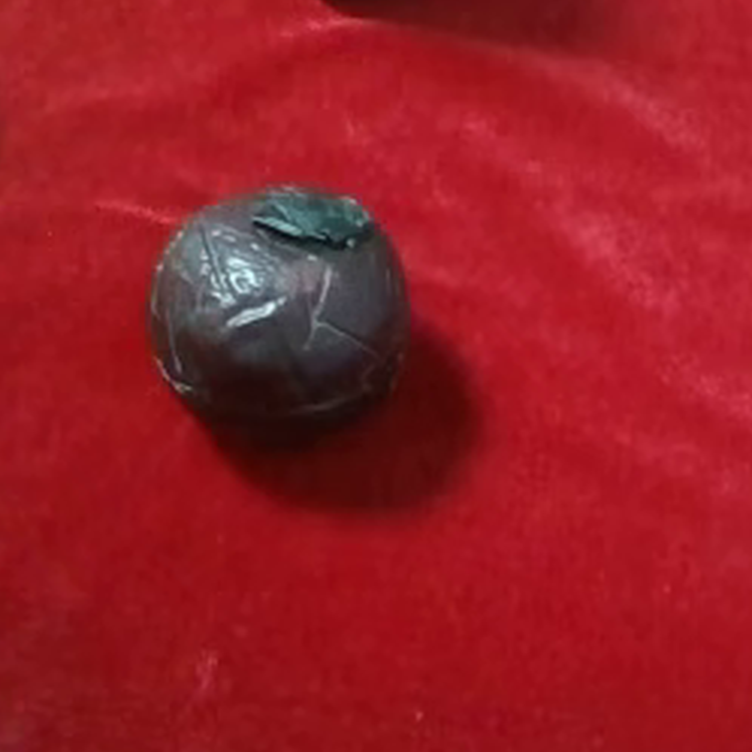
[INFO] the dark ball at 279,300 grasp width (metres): 0.057
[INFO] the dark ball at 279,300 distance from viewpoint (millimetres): 392
